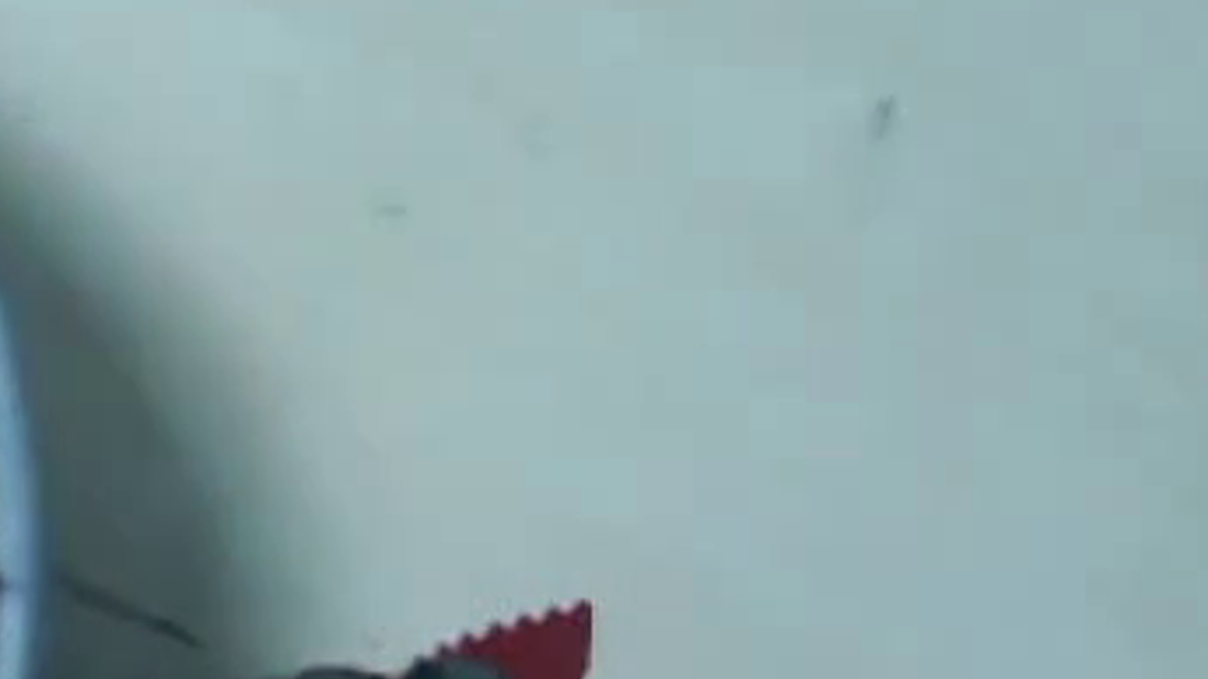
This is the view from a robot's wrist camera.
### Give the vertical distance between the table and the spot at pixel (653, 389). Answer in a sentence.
The spot at pixel (653, 389) is 0.0 centimetres above the table.

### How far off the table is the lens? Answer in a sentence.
The camera is 25.1 centimetres above the table.

